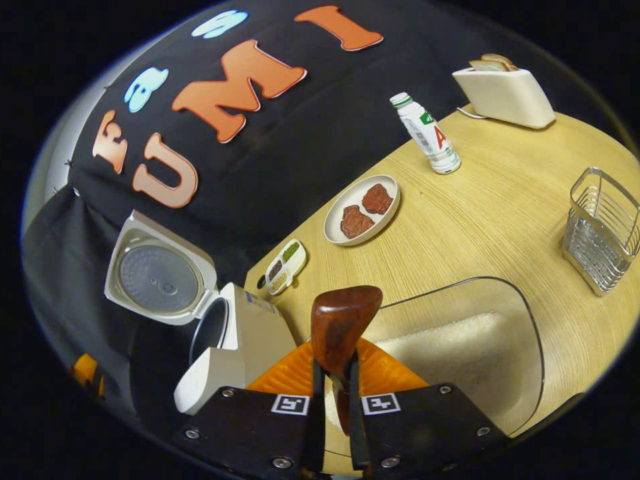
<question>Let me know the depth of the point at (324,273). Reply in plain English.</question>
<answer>The point at (324,273) is at a depth of 45.4 cm.</answer>
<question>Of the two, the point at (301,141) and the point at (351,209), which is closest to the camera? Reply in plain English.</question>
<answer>Comparing the point at (301,141) and the point at (351,209), the smaller distance from the camera belongs to the point at (351,209).</answer>
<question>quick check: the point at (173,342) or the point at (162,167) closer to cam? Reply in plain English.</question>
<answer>In the comparison between the point at (173,342) and the point at (162,167), the closer to the camera is the point at (162,167).</answer>
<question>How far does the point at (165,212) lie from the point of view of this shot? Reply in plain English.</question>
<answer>Relative to the camera, the point at (165,212) sits at a depth of 70.5 cm.</answer>
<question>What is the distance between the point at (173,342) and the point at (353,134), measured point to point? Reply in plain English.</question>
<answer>In the real scene, the point at (173,342) and the point at (353,134) are separated by 127.9 cm, point to point.</answer>
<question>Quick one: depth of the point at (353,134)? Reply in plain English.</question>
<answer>From the lens, the point at (353,134) is about 57.4 cm away.</answer>
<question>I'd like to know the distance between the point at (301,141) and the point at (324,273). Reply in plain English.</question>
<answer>The distance separating the point at (301,141) and the point at (324,273) is roughly 44.8 cm.</answer>
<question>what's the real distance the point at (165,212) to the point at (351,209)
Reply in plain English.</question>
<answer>A string stretched from the point at (165,212) to the point at (351,209) would measure 74.4 cm.</answer>
